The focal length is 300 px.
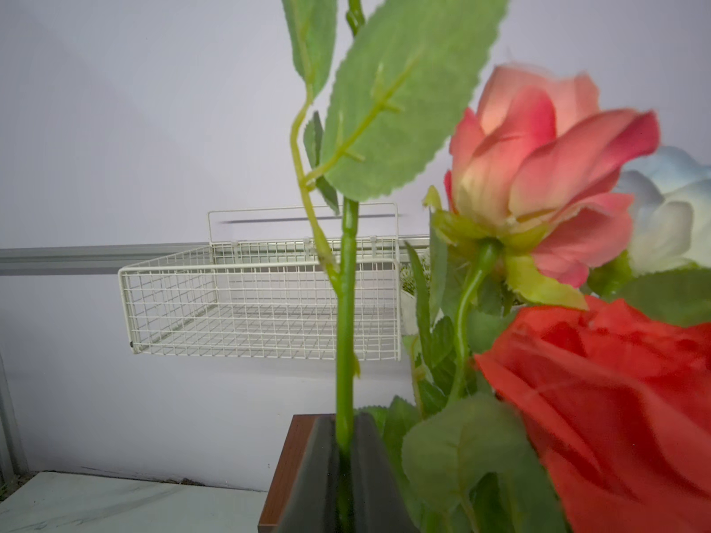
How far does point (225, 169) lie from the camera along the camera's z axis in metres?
0.416

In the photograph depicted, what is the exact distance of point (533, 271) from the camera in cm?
12.4

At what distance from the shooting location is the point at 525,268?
12.5cm

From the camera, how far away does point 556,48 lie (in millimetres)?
346

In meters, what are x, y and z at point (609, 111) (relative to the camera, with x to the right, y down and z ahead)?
(0.080, -0.046, 0.097)

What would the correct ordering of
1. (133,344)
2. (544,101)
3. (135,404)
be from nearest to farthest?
(544,101) → (133,344) → (135,404)

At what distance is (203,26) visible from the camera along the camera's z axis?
0.388 meters

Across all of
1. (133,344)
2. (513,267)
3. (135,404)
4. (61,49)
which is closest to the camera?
(513,267)

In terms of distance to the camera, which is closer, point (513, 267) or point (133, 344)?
point (513, 267)

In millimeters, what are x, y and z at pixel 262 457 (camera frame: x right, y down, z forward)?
(-154, 292, 489)

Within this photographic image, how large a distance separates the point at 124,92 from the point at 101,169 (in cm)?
11.4

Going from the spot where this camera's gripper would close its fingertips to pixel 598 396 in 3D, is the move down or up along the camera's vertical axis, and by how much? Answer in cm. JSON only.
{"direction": "up", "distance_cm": 2.1}

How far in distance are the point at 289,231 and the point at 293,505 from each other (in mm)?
378

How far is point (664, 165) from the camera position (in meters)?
0.127

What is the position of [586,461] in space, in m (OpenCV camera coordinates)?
(0.055, 0.044, 0.075)

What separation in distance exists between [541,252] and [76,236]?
633 mm

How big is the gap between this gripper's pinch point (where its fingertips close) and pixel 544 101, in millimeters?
121

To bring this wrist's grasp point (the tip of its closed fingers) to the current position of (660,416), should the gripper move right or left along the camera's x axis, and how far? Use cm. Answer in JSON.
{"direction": "right", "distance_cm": 6.6}

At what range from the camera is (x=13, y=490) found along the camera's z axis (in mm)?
530

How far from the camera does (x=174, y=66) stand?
0.401m

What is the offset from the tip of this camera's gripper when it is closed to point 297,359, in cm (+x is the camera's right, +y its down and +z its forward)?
(-8.5, 8.2, 35.3)

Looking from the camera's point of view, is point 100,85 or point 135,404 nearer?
point 100,85

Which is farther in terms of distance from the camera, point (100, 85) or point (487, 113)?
point (100, 85)

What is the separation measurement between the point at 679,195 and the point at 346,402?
0.488 ft

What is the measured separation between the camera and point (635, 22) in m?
0.334

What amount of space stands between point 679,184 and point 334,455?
0.161m

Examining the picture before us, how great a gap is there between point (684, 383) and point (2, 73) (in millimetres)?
784
